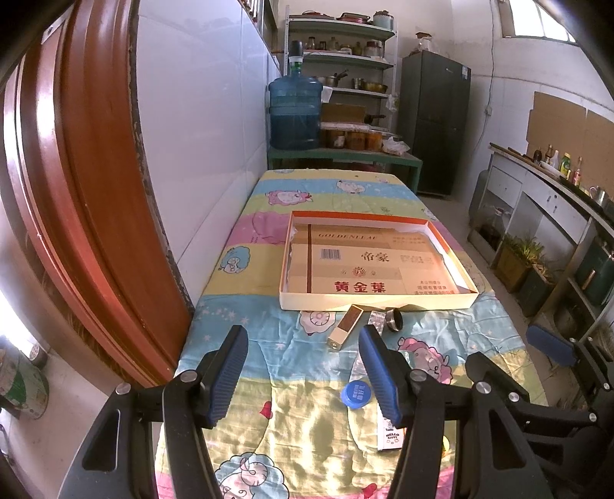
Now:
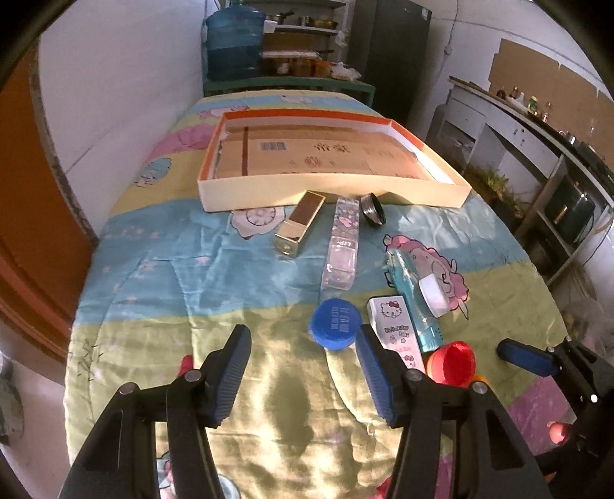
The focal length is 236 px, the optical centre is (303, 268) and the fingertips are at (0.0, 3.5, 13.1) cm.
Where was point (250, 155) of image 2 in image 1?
[313, 263]
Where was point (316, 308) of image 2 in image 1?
[346, 384]
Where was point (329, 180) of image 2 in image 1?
[368, 298]
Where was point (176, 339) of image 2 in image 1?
[262, 392]
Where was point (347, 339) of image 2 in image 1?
[360, 403]
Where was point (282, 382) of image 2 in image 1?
[320, 421]
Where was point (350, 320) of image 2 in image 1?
[364, 393]
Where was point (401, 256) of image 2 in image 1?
[408, 354]
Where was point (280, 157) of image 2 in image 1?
[335, 267]
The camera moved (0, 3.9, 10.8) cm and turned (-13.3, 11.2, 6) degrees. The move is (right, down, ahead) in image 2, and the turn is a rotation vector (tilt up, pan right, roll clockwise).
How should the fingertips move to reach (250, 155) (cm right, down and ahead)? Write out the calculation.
Match in image 1: (313, 263)
Lens distortion: too large to triangulate
Estimated depth ≈ 24.9 cm
Right of the camera ≈ -6.3 cm
Down from the camera ≈ -13.2 cm
From the fingertips = (right, down, depth) - fingertips = (-6.3, -13.2, 24.9) - (0.0, 3.5, 13.1) = (-6.3, -16.7, 11.8) cm
Between the fingers? no
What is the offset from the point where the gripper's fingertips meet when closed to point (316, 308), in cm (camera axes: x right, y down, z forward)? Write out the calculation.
Match in image 1: (346, 384)
Lens distortion: too large to triangulate
Estimated depth ≈ 13.1 cm
Right of the camera = (x - centre x) × depth / focal length = (316 - 303) × 13.1 / 236 = 0.7 cm
Down from the camera = (y - centre y) × depth / focal length = (308 - 268) × 13.1 / 236 = 2.2 cm
From the fingertips = (right, down, depth) - fingertips = (0.7, 2.2, 13.1) - (0.0, 3.5, 13.1) = (0.7, -1.3, 0.0) cm
Between the fingers? maybe
